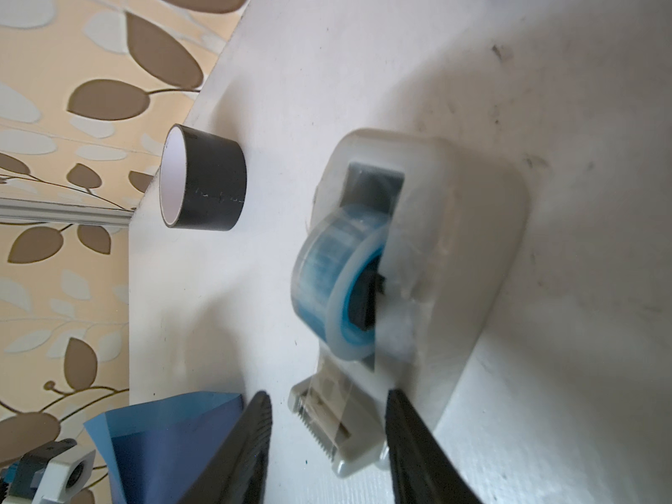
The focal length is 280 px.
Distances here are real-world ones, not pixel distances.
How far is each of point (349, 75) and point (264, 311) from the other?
16.5 cm

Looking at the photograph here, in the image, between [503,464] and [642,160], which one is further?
[503,464]

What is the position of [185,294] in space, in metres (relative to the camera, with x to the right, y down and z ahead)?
(-0.195, 0.052, 0.361)

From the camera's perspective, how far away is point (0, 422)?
0.537 meters

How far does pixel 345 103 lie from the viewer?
162 mm

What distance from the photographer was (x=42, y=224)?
629 millimetres

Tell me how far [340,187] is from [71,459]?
347 mm

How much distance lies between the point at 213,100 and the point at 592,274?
35.1 centimetres

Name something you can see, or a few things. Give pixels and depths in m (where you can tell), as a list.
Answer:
- clear tape dispenser (419,270)
- black tape roll (200,183): 0.220 m

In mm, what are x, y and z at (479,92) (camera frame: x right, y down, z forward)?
(56, -58, 110)

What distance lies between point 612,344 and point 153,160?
642mm

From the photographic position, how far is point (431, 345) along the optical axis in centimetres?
8.5

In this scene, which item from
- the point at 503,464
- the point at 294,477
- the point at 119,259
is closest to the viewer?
the point at 503,464

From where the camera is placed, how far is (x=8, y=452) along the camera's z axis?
1.765 ft

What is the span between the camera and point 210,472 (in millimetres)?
61

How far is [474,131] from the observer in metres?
0.111

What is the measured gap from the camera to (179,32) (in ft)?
1.002

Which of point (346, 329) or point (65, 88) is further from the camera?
point (65, 88)
